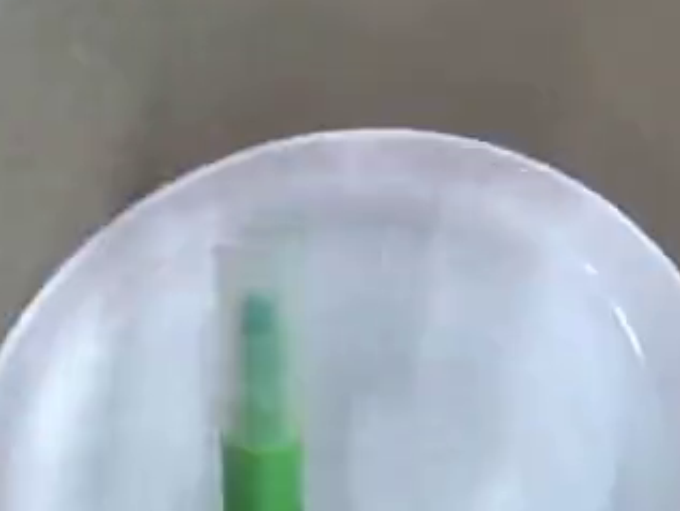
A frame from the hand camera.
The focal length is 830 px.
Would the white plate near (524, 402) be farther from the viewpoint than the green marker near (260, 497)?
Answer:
yes
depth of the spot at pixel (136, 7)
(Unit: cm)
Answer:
18.4 centimetres
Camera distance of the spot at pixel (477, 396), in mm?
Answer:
194 millimetres
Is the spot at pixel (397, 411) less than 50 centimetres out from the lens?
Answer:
yes
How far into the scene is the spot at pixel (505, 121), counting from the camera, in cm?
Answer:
19.9 centimetres
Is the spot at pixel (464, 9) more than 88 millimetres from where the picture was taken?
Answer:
yes
